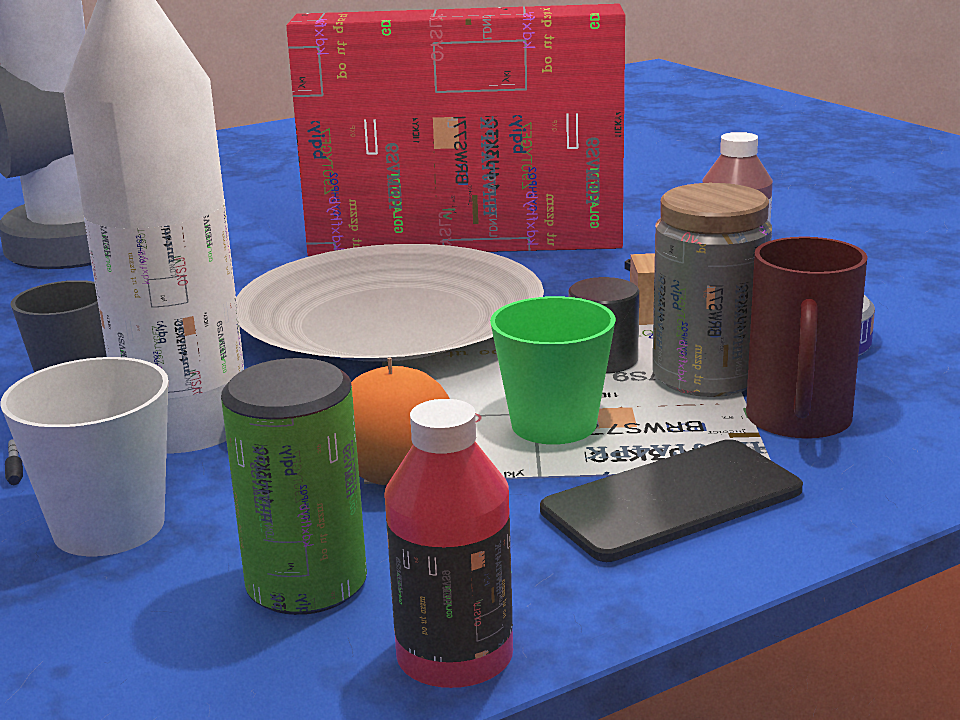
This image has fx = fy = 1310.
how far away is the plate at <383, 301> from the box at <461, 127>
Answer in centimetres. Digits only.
18.3
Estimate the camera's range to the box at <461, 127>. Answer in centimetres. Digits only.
115.4
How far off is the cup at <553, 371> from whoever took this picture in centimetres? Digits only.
82.1
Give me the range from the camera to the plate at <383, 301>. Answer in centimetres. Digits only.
108.3
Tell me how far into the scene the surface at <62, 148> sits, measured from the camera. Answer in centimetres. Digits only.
117.2
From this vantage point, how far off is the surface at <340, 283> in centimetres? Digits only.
111.1
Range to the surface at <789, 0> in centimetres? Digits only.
305.4
